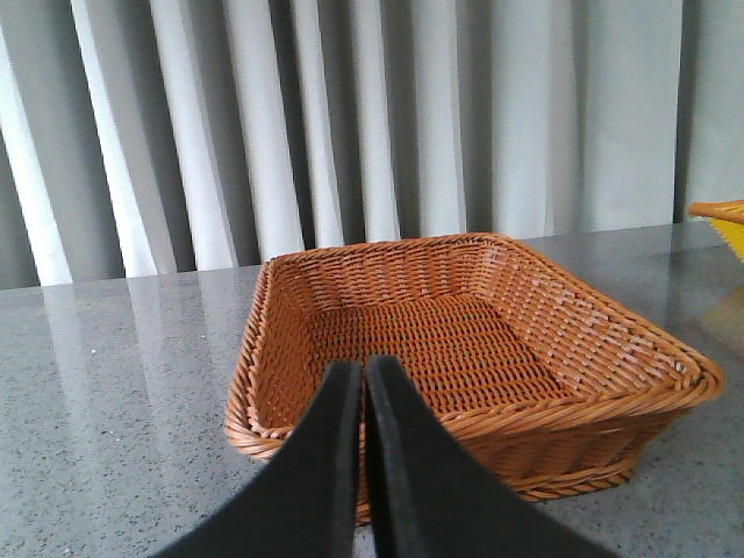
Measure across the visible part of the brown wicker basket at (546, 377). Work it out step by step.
Real size: about 26.6 cm
Edges: (247, 326), (712, 396)
Size in the image = sqrt((712 - 247)^2 + (396 - 326)^2) = 470 px
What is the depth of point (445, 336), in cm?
46.8
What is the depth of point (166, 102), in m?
0.744
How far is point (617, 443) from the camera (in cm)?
27.7
